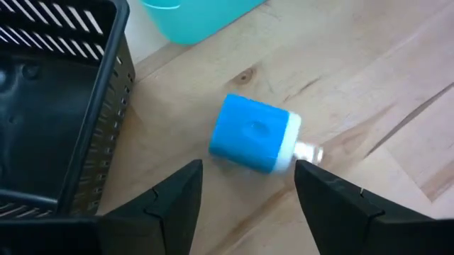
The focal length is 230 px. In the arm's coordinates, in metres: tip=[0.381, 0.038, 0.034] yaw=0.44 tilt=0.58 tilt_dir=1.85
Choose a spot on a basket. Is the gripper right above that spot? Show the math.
Basket: at (68, 75)
Spot straight below the gripper: (233, 175)
Offset right in the image ≈ -0.133 m
Offset up in the image ≈ 0.078 m
Image right, in the arm's axes = (cos(yaw), sin(yaw)) = (cos(0.44), sin(0.44)) = (0.905, 0.426)
Image up, in the arm's axes = (-sin(yaw), cos(yaw)) = (-0.426, 0.905)
Move = offset right · image right + offset up · image up = -0.133 · (0.905, 0.426) + 0.078 · (-0.426, 0.905) = (-0.154, 0.014) m
Target = tip + move = (0.381, 0.038) + (-0.154, 0.014) = (0.227, 0.052) m
Distance to move = √((-0.154)² + 0.014²) = 0.155 m
Lined up (within 0.02 m)? 0.155 ≥ 0.02, so no
